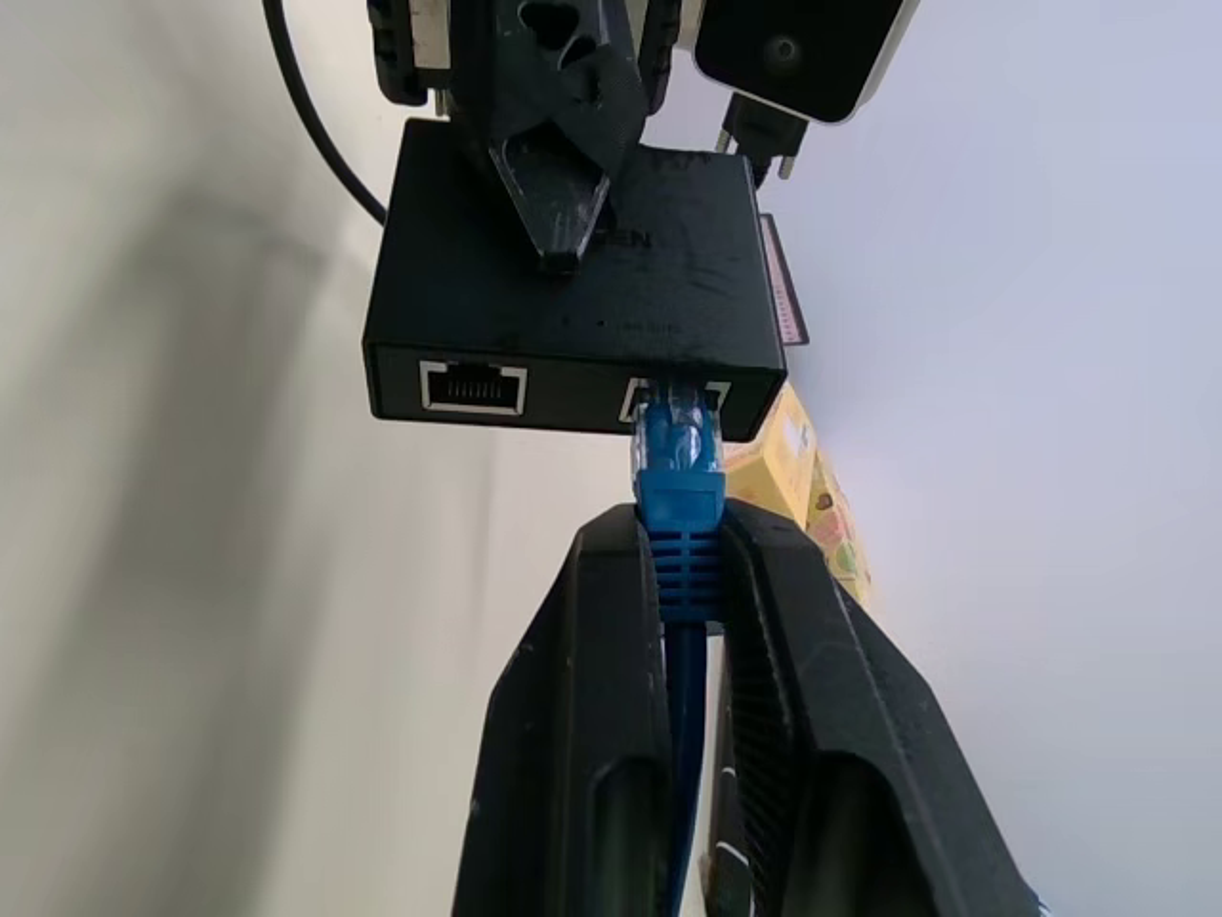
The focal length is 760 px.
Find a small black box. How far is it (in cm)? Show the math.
Pixel: (478, 339)
Endpoints: (379, 268), (770, 293)
Apparent span = √((770 - 379)² + (293 - 268)²) = 392 px
Real span ≈ 6.0 cm
Depth = focal length · real span / apparent span = 760 · 6.0 / 392 = 11.6 cm
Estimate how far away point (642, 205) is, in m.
0.124
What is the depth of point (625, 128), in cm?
12.2
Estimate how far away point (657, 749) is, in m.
0.059
